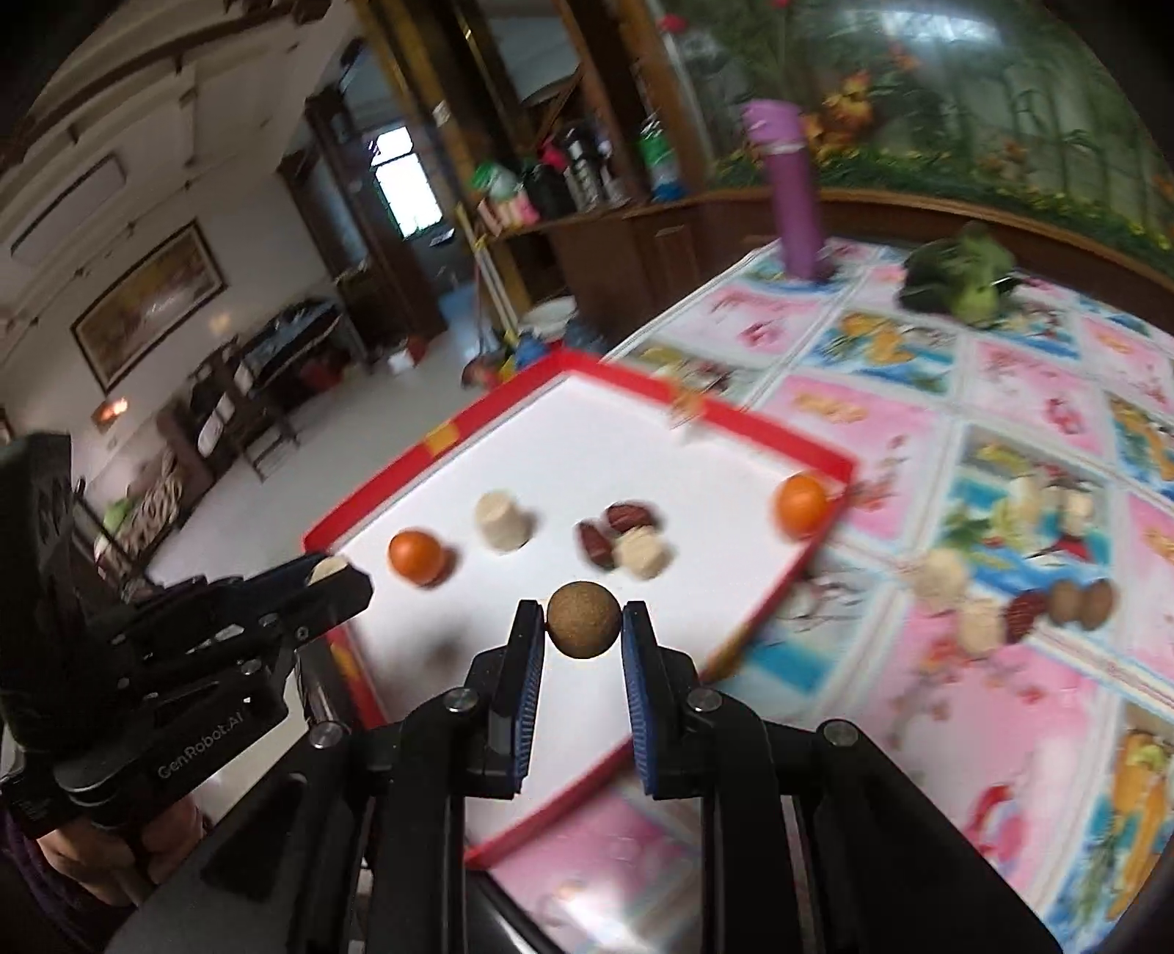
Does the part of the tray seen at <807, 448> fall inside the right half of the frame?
yes
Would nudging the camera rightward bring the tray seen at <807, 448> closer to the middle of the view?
yes
